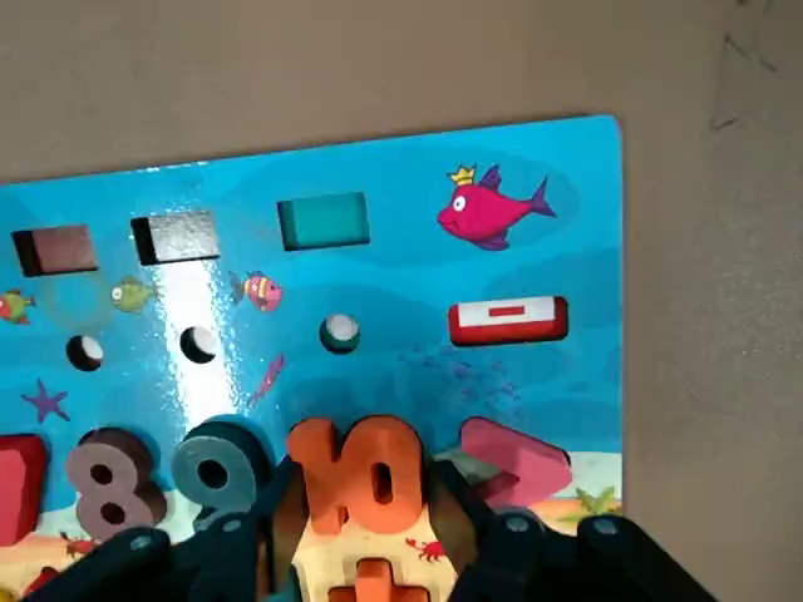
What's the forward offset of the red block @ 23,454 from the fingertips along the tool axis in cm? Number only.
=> 0.6
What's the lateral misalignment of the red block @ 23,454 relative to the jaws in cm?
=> left by 11.9
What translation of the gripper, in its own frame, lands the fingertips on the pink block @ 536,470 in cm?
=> right by 4.9; up by 0.5; back by 0.9
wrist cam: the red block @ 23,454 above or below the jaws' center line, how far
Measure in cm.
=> up by 0.3
